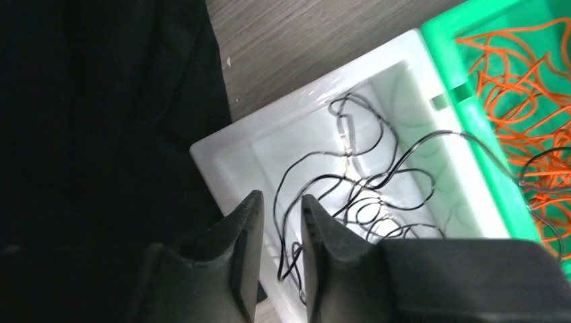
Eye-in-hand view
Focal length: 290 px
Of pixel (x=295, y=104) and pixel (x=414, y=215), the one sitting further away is pixel (x=414, y=215).
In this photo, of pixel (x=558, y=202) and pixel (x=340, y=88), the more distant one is pixel (x=558, y=202).
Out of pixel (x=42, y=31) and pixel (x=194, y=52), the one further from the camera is pixel (x=194, y=52).
